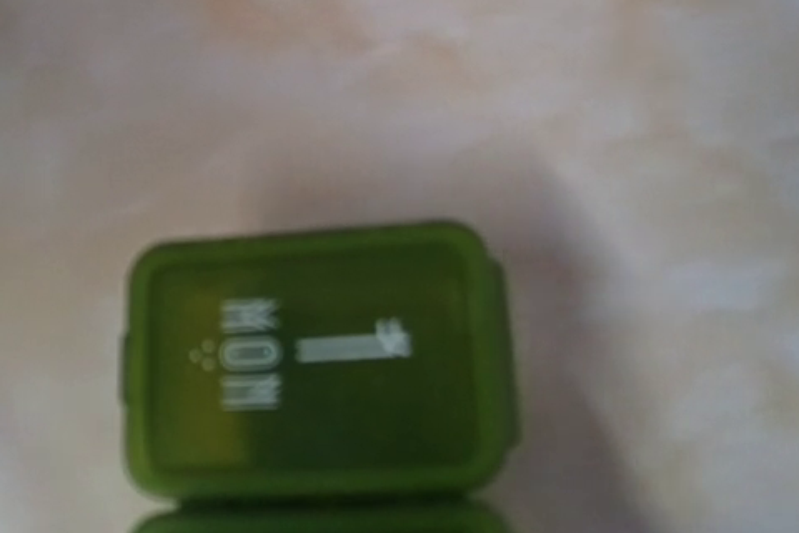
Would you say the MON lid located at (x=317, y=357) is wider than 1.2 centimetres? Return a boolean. True
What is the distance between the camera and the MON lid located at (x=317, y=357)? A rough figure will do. About 9 centimetres.
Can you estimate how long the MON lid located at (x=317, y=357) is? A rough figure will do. About 4 centimetres.
